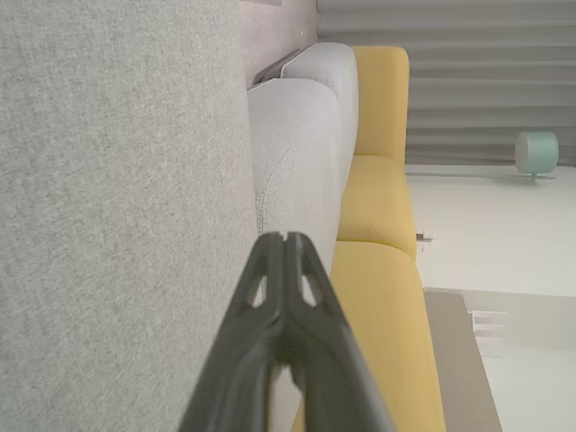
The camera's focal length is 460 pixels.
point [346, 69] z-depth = 83.1 in
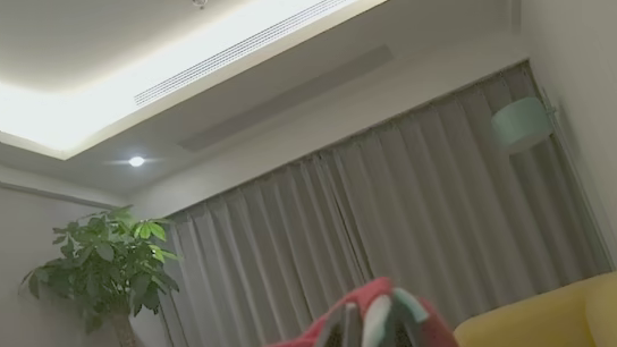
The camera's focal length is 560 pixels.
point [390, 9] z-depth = 124.8 in
